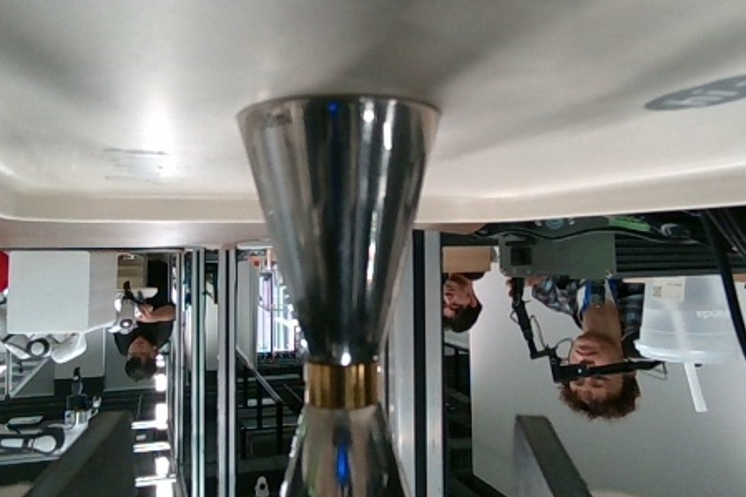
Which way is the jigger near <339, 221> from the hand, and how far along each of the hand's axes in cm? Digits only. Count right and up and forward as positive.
(+1, +6, -4)
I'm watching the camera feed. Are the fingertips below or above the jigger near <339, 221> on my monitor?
below
